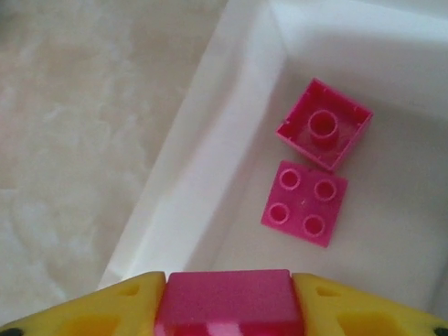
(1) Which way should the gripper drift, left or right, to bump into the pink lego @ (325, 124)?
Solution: Right
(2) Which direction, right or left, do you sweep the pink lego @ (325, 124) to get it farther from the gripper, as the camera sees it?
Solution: Right
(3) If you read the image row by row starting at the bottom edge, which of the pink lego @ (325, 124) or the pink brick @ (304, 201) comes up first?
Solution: The pink brick
